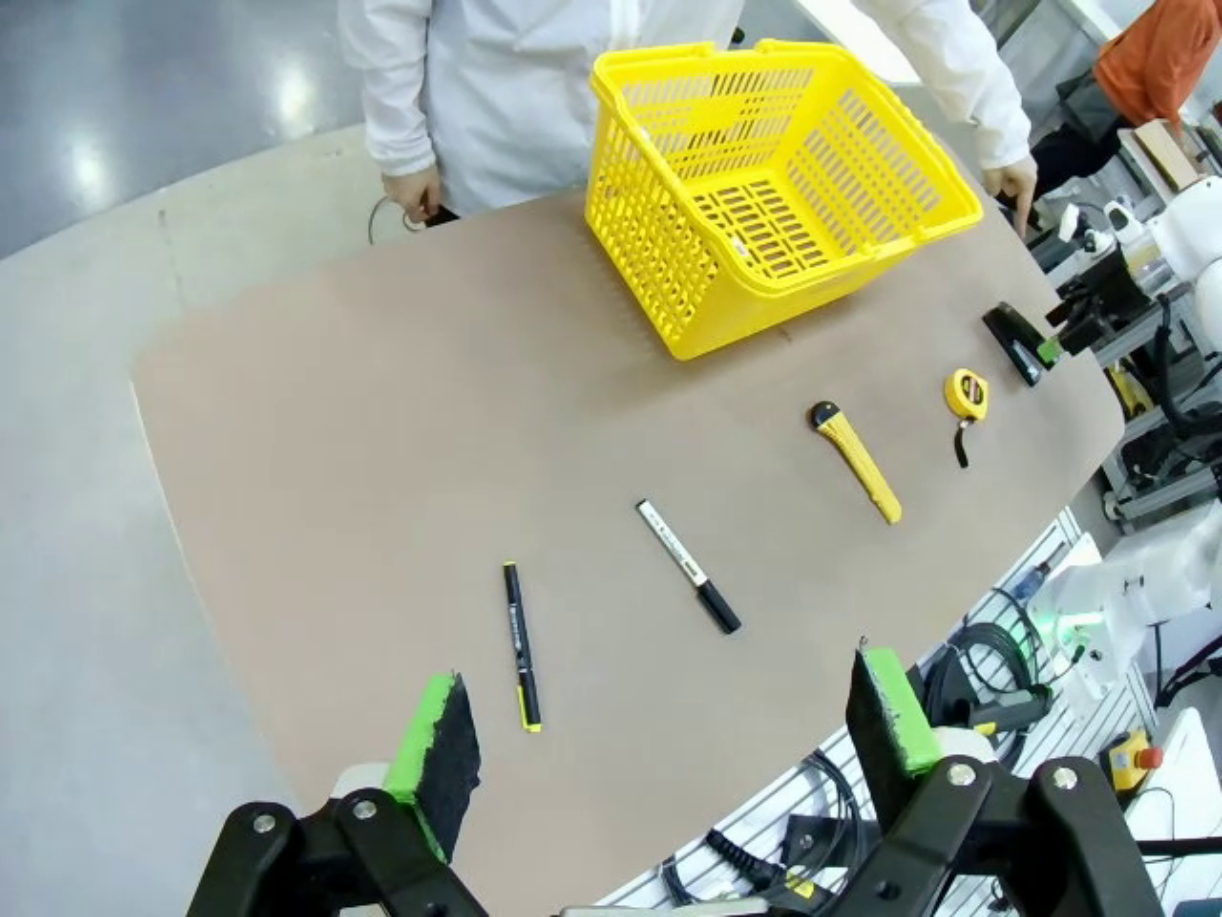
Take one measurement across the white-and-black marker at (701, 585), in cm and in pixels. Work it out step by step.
Actual span ~ 13.8 cm
Edge pixels: (641, 501), (734, 631)
Apparent span = sqrt((734 - 641)**2 + (631 - 501)**2) = 160 px
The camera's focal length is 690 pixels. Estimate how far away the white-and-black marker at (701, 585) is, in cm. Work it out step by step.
Depth = focal length * actual span / apparent span = 690 * 13.8 / 160 = 59.5 cm
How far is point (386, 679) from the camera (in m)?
0.49
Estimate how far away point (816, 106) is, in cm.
68.9
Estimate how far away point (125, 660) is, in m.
1.11
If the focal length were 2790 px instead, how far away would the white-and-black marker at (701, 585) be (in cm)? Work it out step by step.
Depth = focal length * actual span / apparent span = 2790 * 13.8 / 160 = 240.6 cm
